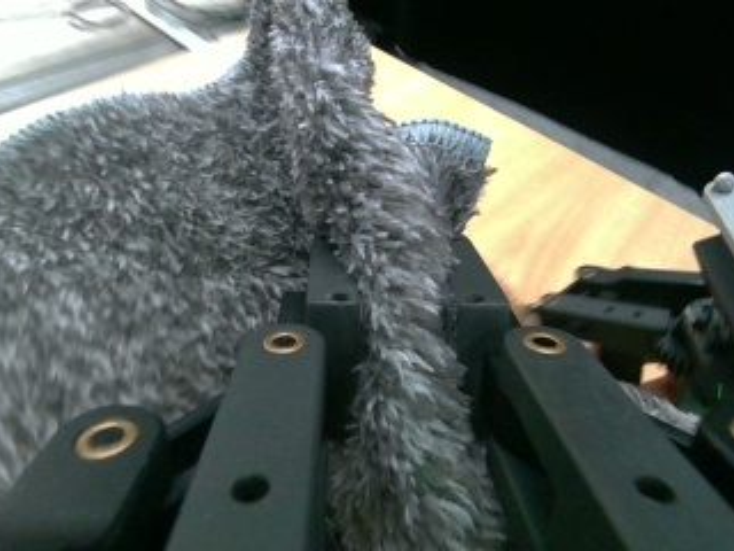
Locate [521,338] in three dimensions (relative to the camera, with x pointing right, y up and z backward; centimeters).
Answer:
(2.4, -1.0, -7.8)

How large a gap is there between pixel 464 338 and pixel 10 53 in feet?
6.64

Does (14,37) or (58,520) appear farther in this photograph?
(14,37)

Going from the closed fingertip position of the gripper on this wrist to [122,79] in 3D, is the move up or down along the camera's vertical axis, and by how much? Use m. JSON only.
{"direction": "up", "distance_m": 0.171}

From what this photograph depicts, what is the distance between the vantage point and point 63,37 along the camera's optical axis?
5.436 ft

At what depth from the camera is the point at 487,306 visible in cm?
8.5

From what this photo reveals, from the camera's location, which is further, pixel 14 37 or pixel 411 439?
pixel 14 37

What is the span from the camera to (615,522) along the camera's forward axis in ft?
0.15

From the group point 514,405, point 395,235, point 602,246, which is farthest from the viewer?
point 602,246

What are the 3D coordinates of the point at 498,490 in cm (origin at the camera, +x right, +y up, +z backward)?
(1.9, -3.1, -7.2)

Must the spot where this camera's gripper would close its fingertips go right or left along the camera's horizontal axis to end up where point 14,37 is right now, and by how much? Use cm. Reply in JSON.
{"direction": "left", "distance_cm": 118.2}

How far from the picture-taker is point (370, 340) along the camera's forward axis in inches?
3.36

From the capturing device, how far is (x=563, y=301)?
0.728 feet

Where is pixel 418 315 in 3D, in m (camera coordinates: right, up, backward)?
(0.009, -0.007, -0.085)

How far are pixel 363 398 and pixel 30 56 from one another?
198.4cm

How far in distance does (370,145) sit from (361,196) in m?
0.01

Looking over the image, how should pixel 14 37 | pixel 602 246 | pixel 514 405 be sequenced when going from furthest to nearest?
pixel 14 37, pixel 602 246, pixel 514 405

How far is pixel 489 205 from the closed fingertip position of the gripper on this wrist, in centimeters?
29.0

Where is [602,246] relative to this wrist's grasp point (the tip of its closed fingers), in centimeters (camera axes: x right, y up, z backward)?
(16.7, 1.6, -25.4)

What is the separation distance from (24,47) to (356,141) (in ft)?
6.60

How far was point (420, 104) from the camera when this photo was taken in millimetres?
463

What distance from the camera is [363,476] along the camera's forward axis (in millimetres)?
80

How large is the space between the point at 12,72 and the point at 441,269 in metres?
1.91

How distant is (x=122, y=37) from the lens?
1.69m

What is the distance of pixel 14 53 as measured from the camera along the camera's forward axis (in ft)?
5.15

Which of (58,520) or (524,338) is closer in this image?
(58,520)

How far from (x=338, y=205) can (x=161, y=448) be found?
0.185ft
